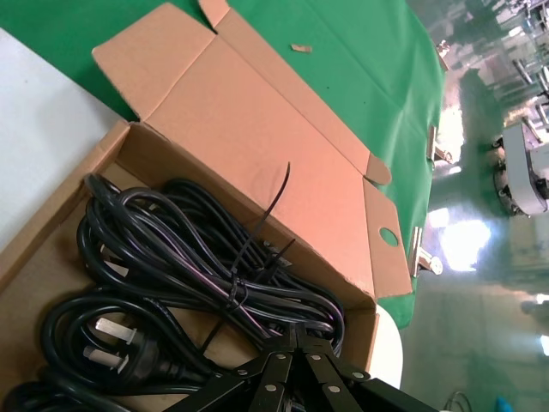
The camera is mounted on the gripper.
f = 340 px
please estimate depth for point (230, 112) Around 27.2 cm.
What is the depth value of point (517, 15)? Point (517, 15) sits about 459.4 cm away.
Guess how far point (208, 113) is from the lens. About 25.1 cm from the camera.
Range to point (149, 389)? Roughly 19.7 cm.
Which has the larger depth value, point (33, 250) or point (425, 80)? Looks like point (425, 80).
